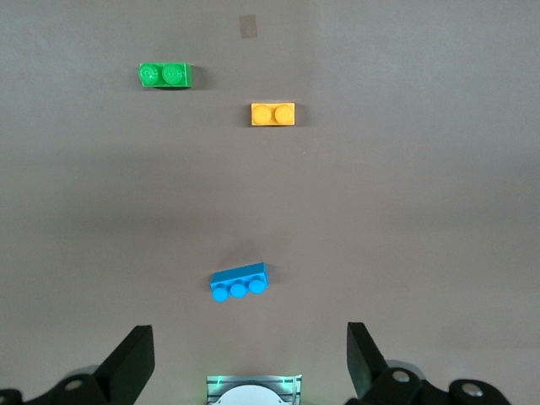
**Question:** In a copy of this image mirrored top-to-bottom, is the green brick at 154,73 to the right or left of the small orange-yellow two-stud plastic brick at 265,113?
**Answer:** Left.

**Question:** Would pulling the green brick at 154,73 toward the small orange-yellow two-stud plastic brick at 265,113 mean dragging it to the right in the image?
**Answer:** Yes.

